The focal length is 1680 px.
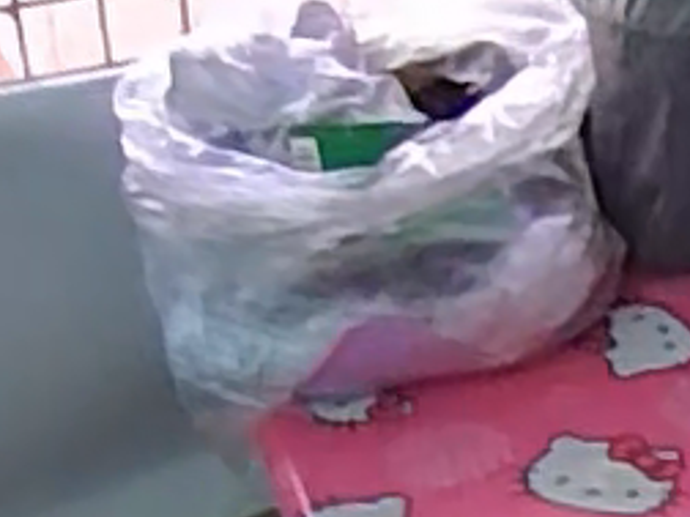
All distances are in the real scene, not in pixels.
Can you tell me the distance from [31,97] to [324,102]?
0.684ft

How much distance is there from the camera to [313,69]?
3.321 ft

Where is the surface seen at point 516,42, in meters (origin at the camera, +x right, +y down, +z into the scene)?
(0.108, -0.136, 1.053)

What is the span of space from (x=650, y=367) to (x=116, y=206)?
1.214ft

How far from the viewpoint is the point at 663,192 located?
3.644ft

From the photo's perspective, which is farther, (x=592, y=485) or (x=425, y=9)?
(x=425, y=9)

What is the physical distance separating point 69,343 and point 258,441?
0.661 ft

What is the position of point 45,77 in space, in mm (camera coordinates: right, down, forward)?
(-196, -118, 1101)

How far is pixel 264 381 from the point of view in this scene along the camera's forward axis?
102.8 cm

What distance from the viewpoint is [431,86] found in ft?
3.496

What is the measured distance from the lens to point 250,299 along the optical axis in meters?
1.003

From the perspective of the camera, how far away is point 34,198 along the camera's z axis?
1123mm

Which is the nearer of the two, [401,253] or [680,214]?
[401,253]

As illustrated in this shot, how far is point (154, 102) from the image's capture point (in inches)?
39.99

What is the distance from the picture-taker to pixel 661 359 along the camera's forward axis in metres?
1.055

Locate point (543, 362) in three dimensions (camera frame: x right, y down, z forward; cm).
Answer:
(12.7, 6.7, 107.8)

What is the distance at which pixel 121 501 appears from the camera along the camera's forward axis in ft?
3.924

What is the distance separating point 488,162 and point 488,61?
130 mm

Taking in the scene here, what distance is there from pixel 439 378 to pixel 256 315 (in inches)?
4.96

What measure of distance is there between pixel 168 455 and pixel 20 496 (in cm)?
10.6

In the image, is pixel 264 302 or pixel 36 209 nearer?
pixel 264 302
